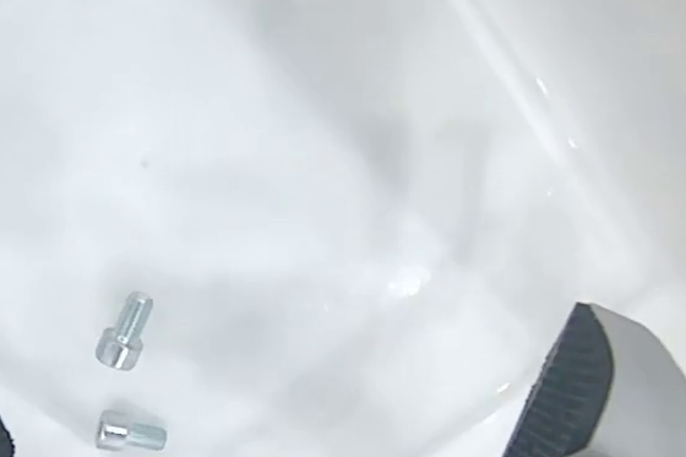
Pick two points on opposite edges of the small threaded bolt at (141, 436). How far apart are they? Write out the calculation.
True size ≈ 2.3 cm
Endpoints: (98, 428), (166, 441)
Size in the image = √((166 - 98)² + (441 - 428)²) = 69 px
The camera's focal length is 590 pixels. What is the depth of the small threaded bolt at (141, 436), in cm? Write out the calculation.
Depth = focal length · true size / size in the image = 590 · 2.3 / 69 = 19.7 cm
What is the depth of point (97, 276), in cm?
17.4
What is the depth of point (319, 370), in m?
0.19
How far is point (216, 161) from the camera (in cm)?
16.0
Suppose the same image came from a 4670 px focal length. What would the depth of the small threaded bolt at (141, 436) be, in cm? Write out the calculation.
Depth = focal length · true size / size in the image = 4670 · 2.3 / 69 = 155.7 cm
